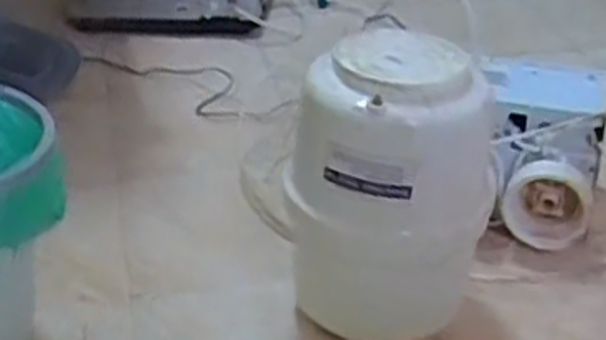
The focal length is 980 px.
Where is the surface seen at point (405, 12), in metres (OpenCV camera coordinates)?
(0.227, -0.349, 2.174)

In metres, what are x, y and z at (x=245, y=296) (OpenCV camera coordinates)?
(-0.072, 0.157, 1.220)

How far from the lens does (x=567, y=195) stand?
129.4 cm

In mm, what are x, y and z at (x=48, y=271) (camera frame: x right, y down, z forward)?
(-317, 126, 1222)

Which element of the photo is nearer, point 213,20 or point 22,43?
point 22,43

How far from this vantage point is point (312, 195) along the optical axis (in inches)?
40.91

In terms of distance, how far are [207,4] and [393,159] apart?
0.945 m

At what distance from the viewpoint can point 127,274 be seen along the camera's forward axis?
1.282 metres

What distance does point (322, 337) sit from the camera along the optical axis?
115.6 cm

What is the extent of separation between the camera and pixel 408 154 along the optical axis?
1.009 metres

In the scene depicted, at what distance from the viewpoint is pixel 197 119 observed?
1.613 meters

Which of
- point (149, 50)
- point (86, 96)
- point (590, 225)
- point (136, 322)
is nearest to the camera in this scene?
point (136, 322)

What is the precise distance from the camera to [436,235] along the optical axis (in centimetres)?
104.3

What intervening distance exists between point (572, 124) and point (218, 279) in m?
0.501

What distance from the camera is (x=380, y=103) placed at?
3.297ft

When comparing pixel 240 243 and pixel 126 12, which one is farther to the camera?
pixel 126 12

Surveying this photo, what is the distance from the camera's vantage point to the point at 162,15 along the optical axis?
6.155ft

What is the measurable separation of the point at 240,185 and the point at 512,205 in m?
0.392

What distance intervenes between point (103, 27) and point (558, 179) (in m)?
0.920

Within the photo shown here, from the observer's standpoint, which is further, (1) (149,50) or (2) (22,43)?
(1) (149,50)

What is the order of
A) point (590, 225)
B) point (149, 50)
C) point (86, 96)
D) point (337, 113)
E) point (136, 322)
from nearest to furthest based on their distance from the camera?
point (337, 113), point (136, 322), point (590, 225), point (86, 96), point (149, 50)

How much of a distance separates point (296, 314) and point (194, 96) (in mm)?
653

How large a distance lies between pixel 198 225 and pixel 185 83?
1.426ft
